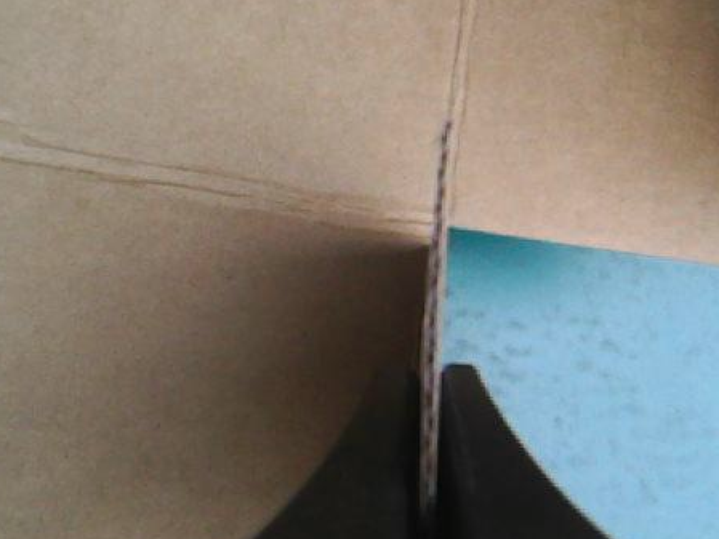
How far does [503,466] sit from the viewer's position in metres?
0.090

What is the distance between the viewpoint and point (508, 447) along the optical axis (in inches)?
3.70

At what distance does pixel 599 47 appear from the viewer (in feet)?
0.631

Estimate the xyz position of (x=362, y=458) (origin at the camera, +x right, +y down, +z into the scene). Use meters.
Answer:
(0.000, 0.021, 0.092)

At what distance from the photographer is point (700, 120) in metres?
0.192

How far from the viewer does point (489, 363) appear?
22.6 cm

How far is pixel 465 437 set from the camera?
95 mm

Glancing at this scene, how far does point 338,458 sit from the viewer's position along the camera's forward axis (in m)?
0.092

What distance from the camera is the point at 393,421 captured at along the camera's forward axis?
10.0 cm

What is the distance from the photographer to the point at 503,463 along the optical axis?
0.090 metres

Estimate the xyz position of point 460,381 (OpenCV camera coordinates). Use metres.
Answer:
(0.014, 0.016, 0.112)
